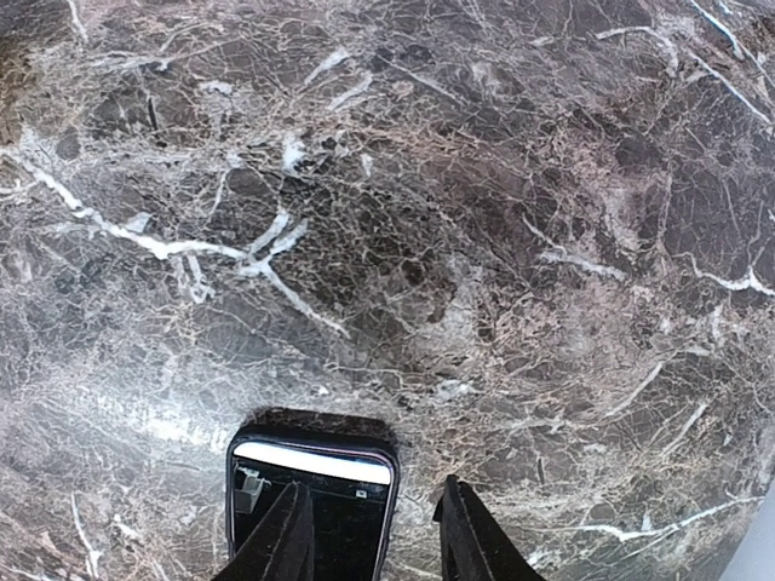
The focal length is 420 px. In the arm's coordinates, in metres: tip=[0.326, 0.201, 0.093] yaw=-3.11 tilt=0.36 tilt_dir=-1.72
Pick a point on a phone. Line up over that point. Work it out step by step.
Phone: pixel (337, 454)
Where the gripper would land: (366, 396)
Offset right in the picture ≈ -0.013 m
Offset up in the picture ≈ -0.021 m
Picture right, in the arm's axes = (cos(yaw), sin(yaw)) = (cos(-3.11), sin(-3.11)) = (-1.000, -0.032)
Picture up, in the arm's axes = (-sin(yaw), cos(yaw)) = (0.032, -1.000)
Move = offset right × picture right + offset up × picture up = -0.013 × (-1.000, -0.032) + (-0.021) × (0.032, -1.000) = (0.012, 0.021) m
Target = tip + move = (0.326, 0.201) + (0.012, 0.021) = (0.338, 0.222) m
Distance to move = √(0.012² + 0.021²) = 0.024 m
Lined up before moving (within 0.02 m)? 0.024 ≥ 0.02, so no
